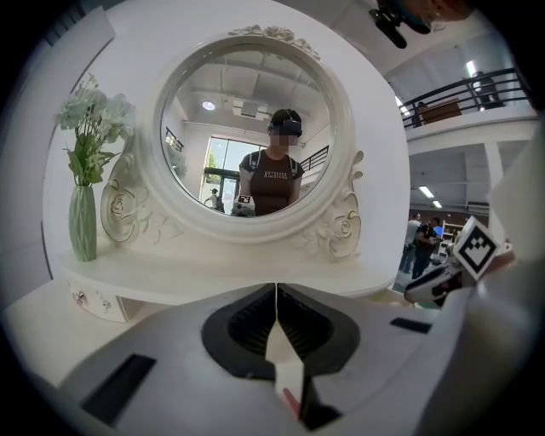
Prompt: How far from the camera would you say the surface at (x=381, y=283) is?
Options: 17in | 33in | 8in
Response: 8in

Prompt: how far is it the surface at (x=381, y=283) to the surface at (x=364, y=179)
Options: 5in | 17in | 7in | 11in
Response: 11in

Prompt: How far are the surface at (x=157, y=211) and the surface at (x=208, y=255) from each other?
Options: 14in | 3in | 9in | 5in
Response: 5in

Prompt: Tell me the distance from the viewpoint to the surface at (x=157, y=211).
Options: 14in | 8in | 24in
Response: 8in

Prompt: Work out which of the surface at (x=344, y=180) and the surface at (x=228, y=261) is closer to the camera.
Options: the surface at (x=344, y=180) | the surface at (x=228, y=261)
Response: the surface at (x=228, y=261)

